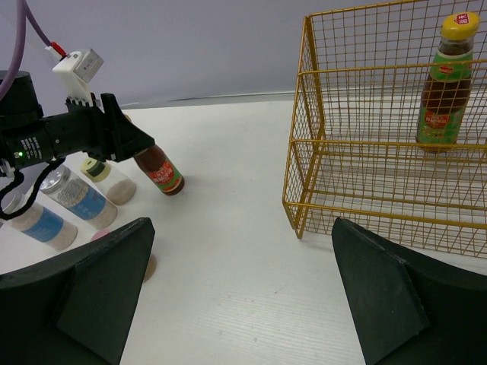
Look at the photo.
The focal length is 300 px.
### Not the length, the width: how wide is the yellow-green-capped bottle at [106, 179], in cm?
~5.3 cm

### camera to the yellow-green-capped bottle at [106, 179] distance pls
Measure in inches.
~23.1 in

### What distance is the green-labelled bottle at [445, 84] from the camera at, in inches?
~13.4 in

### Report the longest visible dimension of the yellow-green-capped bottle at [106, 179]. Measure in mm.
~116 mm

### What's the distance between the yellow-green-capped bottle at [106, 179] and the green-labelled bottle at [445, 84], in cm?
~56.6 cm

